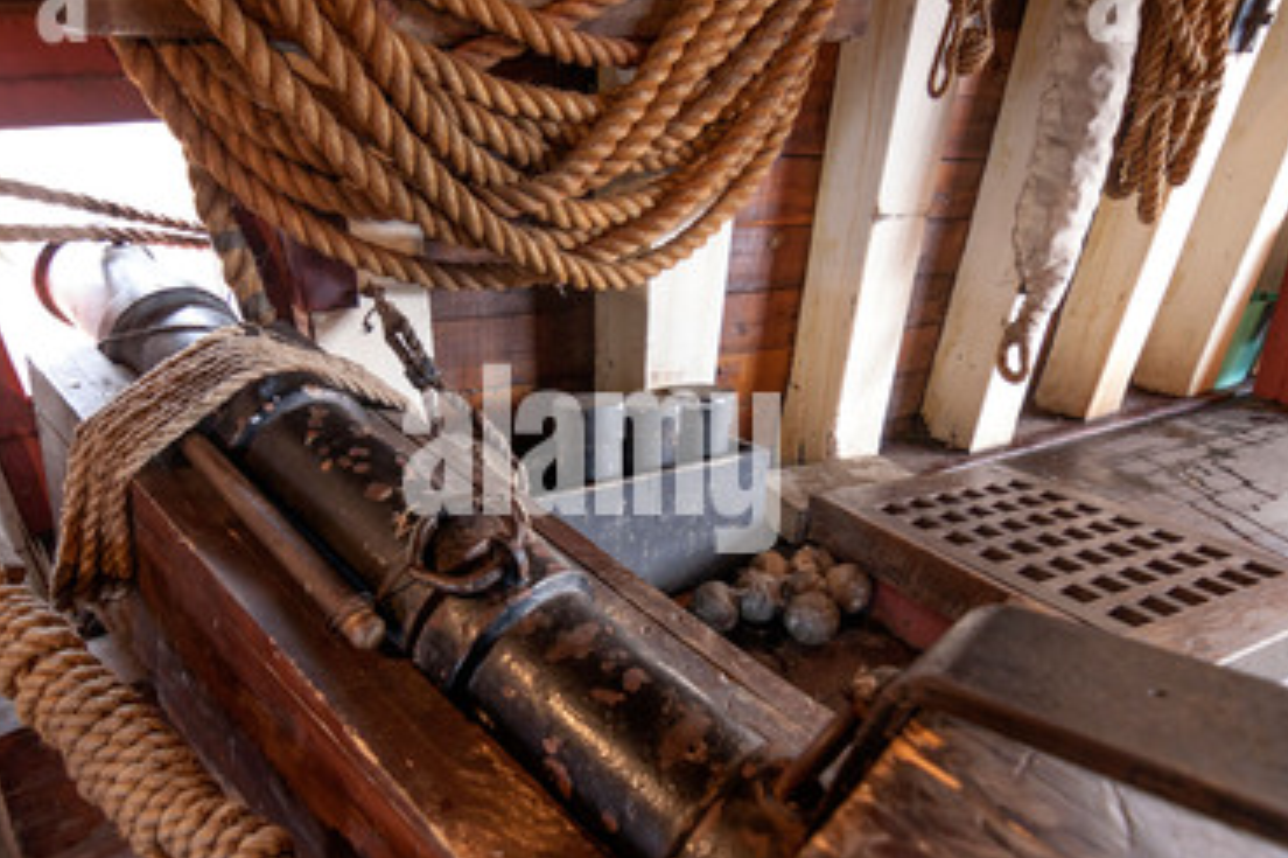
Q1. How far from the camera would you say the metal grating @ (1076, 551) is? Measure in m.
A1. 2.001 m

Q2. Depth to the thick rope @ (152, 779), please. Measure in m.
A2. 0.916 m

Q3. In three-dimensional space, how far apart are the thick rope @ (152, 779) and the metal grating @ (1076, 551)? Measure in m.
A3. 1.871 m

